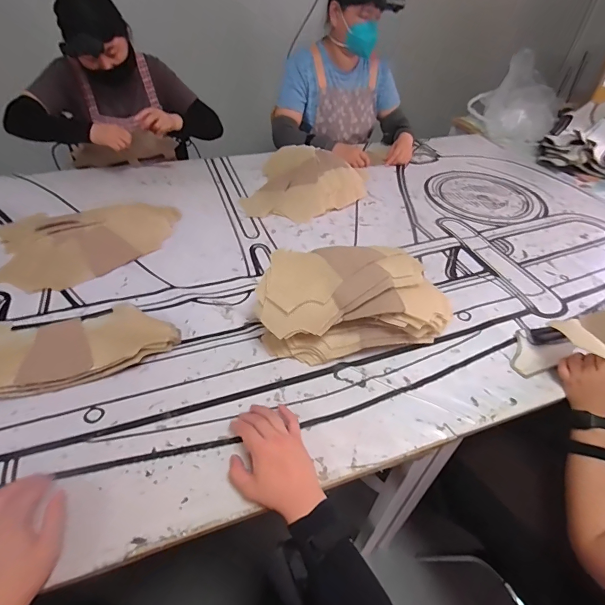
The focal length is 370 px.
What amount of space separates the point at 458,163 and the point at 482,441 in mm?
997

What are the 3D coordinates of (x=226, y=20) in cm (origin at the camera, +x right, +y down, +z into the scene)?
(-24.0, -89.1, 119.6)

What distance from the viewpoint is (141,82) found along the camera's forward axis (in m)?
1.277

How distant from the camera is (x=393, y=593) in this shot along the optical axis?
1051 mm

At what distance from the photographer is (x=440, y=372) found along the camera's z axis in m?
0.691

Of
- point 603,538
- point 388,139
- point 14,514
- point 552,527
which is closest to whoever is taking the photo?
point 14,514

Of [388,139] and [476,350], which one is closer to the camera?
[476,350]

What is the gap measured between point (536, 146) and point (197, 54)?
134.6 cm

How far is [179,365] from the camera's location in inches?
27.18

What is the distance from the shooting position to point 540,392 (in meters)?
0.662

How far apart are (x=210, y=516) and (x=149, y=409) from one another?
20.6 centimetres

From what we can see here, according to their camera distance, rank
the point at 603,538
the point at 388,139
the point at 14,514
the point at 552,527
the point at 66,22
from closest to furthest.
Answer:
the point at 14,514 → the point at 603,538 → the point at 552,527 → the point at 66,22 → the point at 388,139

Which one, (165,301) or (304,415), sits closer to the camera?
(304,415)

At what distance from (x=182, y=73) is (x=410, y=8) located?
3.126 ft

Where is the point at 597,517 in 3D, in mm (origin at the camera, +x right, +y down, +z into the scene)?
(441, 321, 539)

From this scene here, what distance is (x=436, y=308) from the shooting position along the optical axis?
0.684 meters

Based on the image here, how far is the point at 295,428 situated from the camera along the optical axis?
1.874 feet

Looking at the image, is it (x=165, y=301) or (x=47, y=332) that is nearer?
(x=47, y=332)

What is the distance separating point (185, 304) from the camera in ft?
2.610

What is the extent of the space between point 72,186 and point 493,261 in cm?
133.7

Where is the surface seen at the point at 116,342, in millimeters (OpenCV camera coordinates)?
(-337, 73, 686)

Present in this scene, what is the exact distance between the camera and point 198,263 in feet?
2.936

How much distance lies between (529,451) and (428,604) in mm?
627
